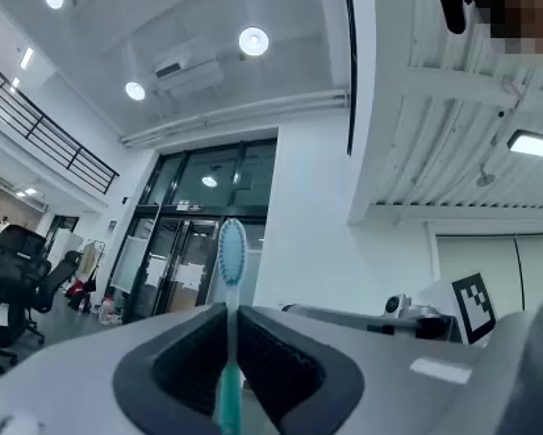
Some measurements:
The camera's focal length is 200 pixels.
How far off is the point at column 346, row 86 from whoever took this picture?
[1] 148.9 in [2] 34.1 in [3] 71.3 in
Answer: 1
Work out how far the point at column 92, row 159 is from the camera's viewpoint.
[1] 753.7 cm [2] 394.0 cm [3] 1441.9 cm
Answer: 2
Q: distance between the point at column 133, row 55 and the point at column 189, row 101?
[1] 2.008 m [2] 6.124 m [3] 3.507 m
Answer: 1
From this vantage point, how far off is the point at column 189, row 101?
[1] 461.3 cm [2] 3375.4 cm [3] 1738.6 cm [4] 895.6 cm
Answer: 1
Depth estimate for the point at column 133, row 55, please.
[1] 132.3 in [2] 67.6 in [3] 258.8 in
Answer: 1
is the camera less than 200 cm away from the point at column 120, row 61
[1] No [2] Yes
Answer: 1
